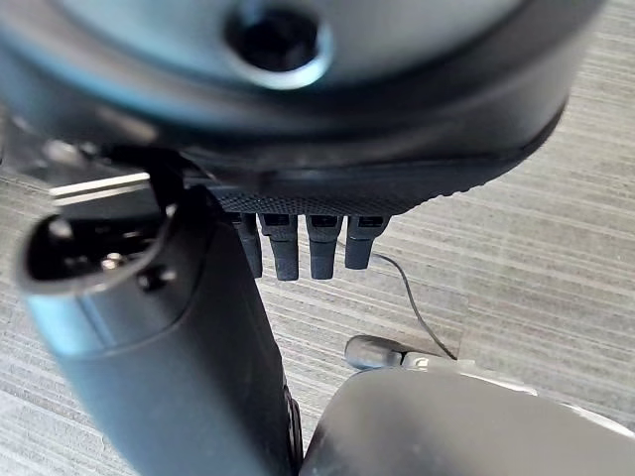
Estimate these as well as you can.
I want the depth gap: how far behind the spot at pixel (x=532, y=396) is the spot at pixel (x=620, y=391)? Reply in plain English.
41.8 cm more distance.
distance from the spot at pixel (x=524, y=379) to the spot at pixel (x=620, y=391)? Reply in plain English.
It's about 16.5 cm.
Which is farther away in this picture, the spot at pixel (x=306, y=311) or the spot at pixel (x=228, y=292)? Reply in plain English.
Farther: the spot at pixel (x=306, y=311)
